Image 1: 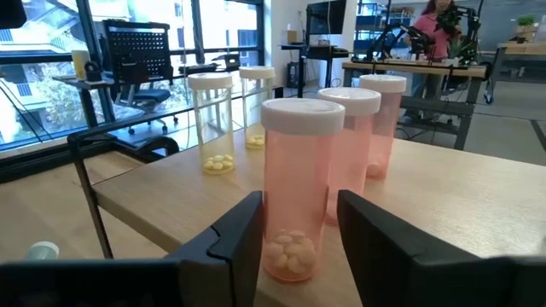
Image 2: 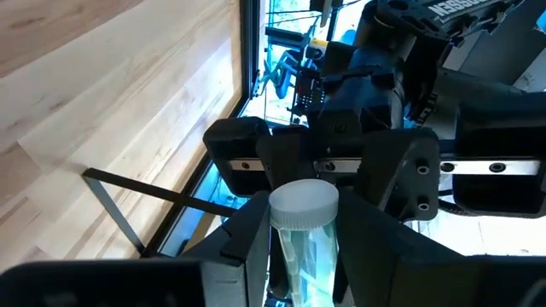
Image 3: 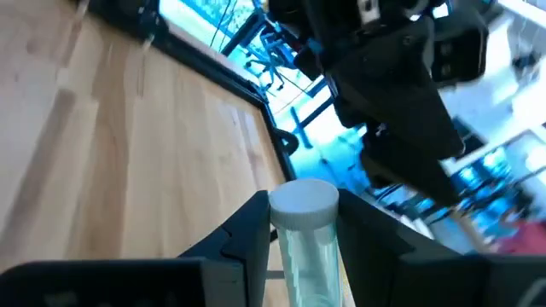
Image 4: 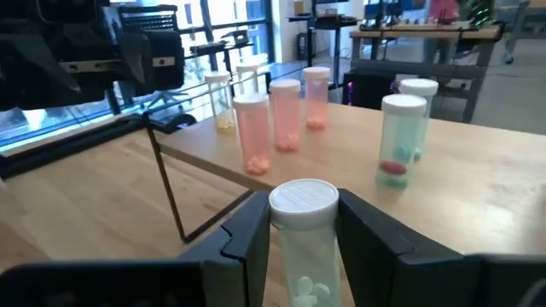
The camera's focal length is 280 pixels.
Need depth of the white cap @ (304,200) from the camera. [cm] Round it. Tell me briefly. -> Estimated at 10 centimetres.
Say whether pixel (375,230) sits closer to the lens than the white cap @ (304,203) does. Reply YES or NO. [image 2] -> YES
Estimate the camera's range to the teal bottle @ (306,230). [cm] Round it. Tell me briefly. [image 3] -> Looks like 9 centimetres.
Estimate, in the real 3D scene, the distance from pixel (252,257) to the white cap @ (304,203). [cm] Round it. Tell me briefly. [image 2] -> Close to 4 centimetres.
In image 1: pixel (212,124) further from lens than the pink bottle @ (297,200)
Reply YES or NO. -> YES
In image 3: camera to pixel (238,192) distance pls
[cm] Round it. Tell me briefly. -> Maybe 46 centimetres.
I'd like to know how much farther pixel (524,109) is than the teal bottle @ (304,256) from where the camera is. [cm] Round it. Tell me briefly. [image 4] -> Roughly 272 centimetres.
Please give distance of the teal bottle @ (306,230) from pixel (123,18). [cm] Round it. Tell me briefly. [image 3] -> ~56 centimetres
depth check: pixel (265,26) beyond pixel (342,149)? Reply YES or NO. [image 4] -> YES
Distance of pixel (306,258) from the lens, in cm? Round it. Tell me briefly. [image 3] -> About 10 centimetres from the camera.
